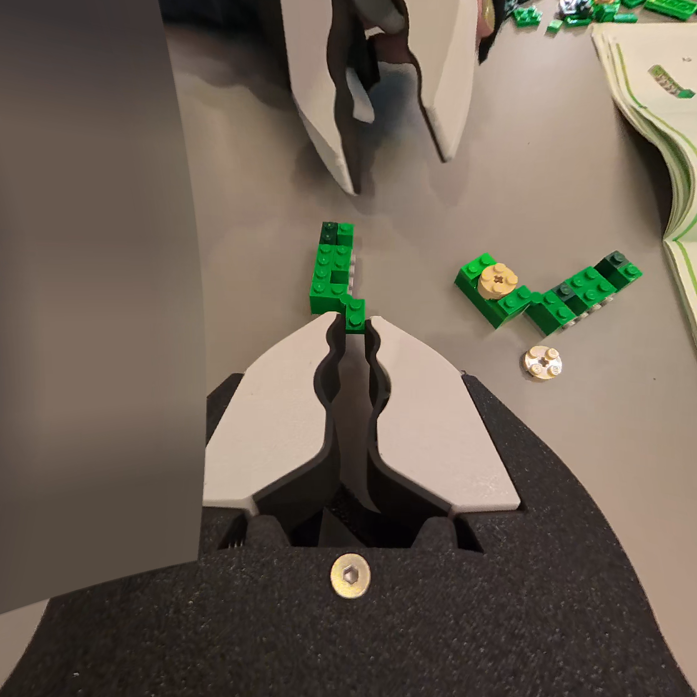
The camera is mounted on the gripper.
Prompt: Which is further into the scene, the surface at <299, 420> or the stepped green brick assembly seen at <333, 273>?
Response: the stepped green brick assembly seen at <333, 273>

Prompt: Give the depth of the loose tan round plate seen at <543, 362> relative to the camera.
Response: 15.2 centimeters

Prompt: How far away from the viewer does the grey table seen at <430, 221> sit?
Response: 18.6 centimeters

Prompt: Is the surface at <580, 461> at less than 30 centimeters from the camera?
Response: yes

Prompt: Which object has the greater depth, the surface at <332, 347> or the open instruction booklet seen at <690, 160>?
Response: the open instruction booklet seen at <690, 160>

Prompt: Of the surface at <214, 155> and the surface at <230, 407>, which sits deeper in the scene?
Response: the surface at <214, 155>

